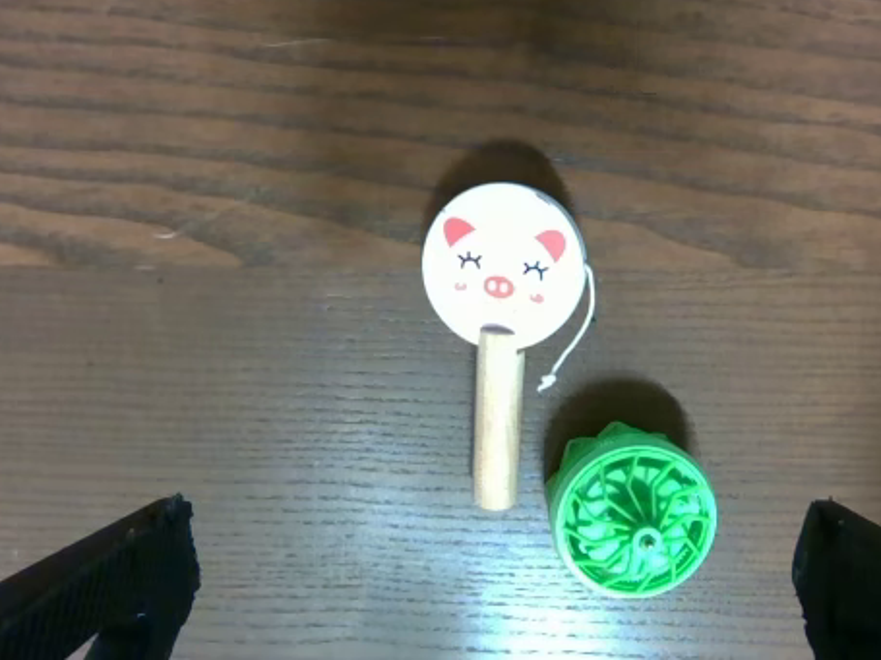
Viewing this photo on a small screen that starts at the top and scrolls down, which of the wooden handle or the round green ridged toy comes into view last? the round green ridged toy
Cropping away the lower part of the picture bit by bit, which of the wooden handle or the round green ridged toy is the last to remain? the wooden handle
